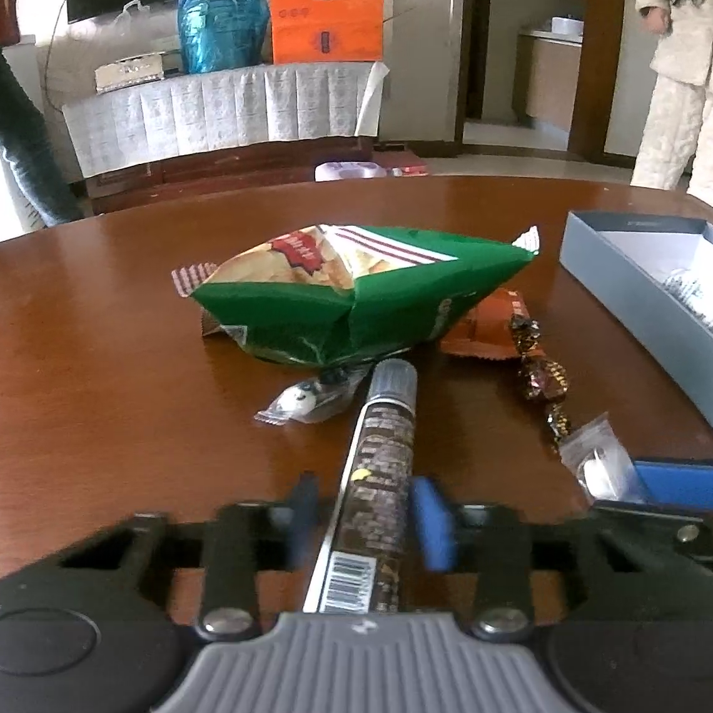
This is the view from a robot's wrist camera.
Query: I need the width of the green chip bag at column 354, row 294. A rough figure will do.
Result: about 6 cm
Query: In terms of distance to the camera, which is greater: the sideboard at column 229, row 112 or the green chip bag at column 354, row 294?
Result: the sideboard
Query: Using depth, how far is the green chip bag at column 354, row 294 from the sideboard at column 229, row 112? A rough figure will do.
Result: about 166 cm
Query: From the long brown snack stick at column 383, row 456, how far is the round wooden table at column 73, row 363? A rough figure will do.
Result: about 19 cm
